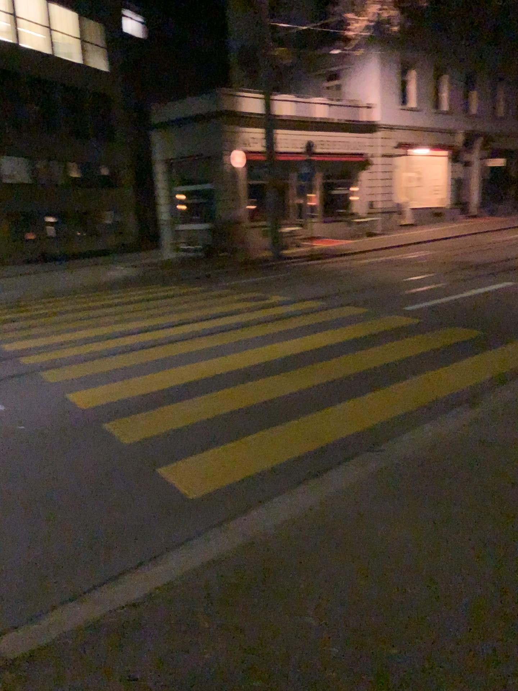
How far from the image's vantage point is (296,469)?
3.98m

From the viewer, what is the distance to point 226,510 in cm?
349

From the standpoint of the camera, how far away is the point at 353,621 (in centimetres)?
235

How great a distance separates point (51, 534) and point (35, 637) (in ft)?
3.12

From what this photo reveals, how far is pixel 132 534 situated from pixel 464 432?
8.32 ft

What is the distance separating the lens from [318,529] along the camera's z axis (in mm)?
3131

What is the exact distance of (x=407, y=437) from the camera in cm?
436

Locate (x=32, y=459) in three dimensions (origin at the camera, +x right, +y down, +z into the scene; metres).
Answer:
(-1.67, 0.90, 4.25)

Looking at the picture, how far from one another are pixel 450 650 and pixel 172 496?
79.1 inches

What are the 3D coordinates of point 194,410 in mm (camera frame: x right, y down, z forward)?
(-550, 626, 4969)

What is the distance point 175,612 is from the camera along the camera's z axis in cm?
250

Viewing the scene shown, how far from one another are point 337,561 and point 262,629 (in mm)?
601

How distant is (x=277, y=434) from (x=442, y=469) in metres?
1.31

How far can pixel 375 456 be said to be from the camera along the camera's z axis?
13.4 feet

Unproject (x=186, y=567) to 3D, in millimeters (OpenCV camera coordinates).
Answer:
(-363, 1157, 2904)

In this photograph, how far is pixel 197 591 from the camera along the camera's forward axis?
2.66 metres

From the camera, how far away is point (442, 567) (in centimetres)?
269
